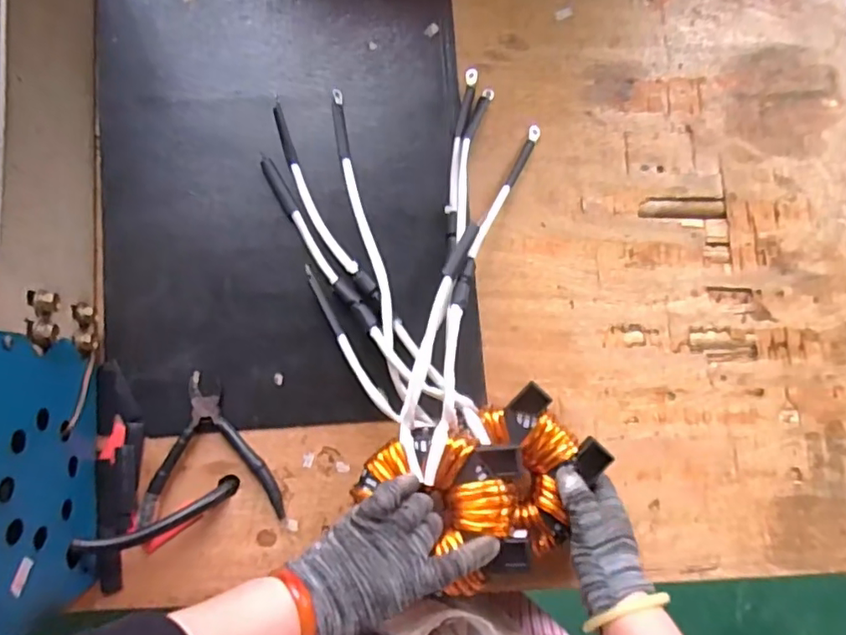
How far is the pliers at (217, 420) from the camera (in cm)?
53.9
